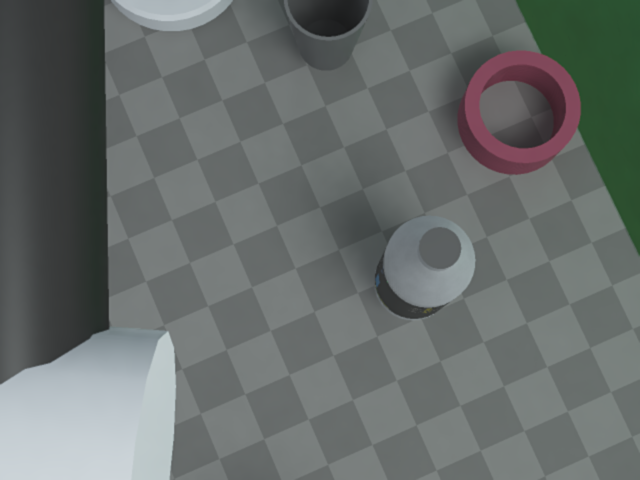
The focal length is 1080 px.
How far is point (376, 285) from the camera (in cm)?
93.4
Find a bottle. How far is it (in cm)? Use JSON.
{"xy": [424, 267], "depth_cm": 78.1}
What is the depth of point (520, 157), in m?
0.933
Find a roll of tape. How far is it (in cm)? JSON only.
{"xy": [539, 79], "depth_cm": 96.9}
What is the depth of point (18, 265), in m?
0.364
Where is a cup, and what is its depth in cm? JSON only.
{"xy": [327, 25], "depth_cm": 99.6}
